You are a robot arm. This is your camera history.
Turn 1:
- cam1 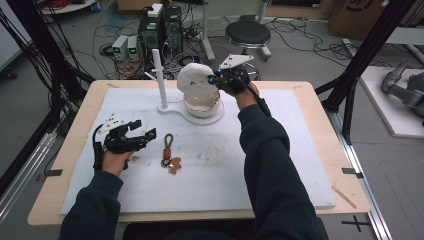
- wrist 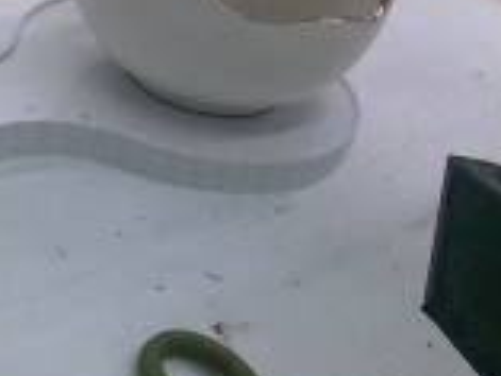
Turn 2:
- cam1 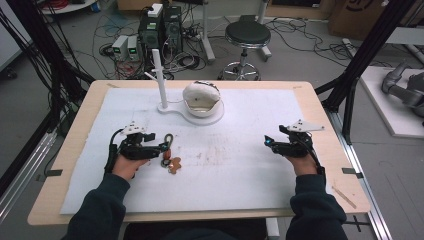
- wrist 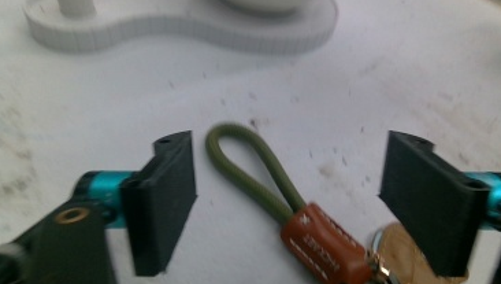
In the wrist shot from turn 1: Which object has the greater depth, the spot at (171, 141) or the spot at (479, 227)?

The spot at (171, 141)

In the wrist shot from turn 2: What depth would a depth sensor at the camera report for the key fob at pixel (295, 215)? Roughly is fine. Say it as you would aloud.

Thirteen centimetres

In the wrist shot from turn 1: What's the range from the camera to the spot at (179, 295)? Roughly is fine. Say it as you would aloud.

Twenty-three centimetres

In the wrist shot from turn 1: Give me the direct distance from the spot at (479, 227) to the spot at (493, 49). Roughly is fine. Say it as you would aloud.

Forty-seven centimetres

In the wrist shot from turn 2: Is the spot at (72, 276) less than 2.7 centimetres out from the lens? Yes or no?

No

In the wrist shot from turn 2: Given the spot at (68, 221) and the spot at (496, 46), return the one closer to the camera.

The spot at (68, 221)

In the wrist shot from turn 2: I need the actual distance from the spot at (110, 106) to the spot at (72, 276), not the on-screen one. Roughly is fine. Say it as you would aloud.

Fourteen centimetres

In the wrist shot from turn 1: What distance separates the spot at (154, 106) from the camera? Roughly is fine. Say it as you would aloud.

Thirty centimetres

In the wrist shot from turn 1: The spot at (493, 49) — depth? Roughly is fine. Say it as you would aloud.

Fifty-three centimetres

